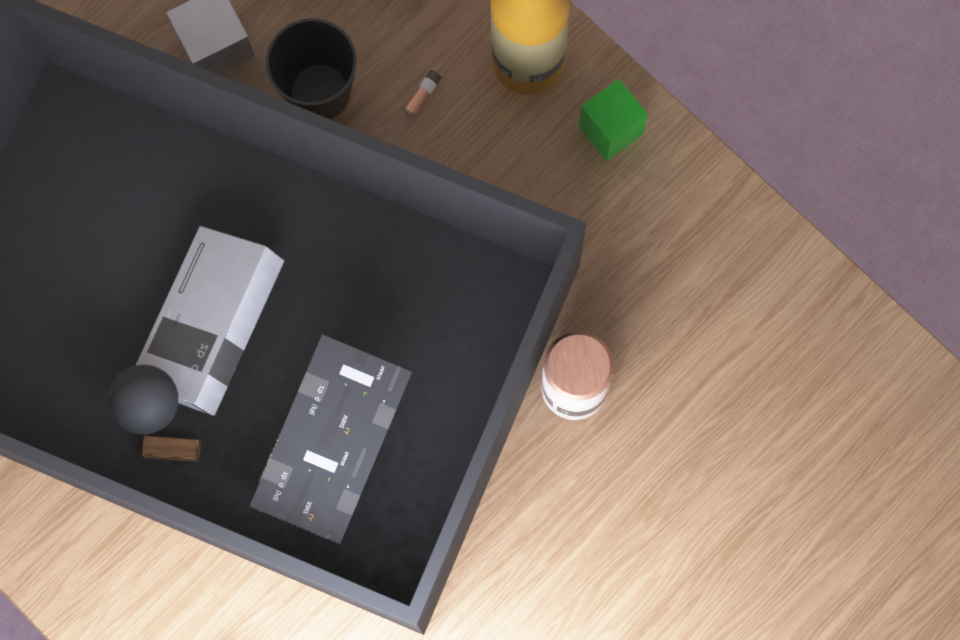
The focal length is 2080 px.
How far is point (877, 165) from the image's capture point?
2.933 m

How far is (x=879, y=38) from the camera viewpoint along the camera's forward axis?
2971mm

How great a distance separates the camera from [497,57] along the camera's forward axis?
2.065 meters

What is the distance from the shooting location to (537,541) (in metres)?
2.032

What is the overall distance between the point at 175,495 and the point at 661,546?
480 mm

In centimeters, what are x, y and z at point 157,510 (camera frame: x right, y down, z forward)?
(-29.1, 17.2, 187.2)

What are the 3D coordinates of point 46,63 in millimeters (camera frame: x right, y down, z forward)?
(-446, -264, 2137)

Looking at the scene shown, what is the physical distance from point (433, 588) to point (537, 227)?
354 millimetres

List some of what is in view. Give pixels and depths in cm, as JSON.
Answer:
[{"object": "ball", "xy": [143, 399], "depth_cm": 195.1}, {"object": "block", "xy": [612, 119], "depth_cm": 204.8}]

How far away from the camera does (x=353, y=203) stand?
82.75 inches

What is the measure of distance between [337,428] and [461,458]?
0.537ft

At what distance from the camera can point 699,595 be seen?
202.0 centimetres

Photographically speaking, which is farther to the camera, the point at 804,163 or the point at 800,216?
the point at 804,163

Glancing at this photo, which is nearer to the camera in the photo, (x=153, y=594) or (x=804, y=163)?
(x=153, y=594)

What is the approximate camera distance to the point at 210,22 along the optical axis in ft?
6.831

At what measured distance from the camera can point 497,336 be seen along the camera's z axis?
6.798ft

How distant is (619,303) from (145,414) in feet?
1.586

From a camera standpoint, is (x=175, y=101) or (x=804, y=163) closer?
(x=175, y=101)
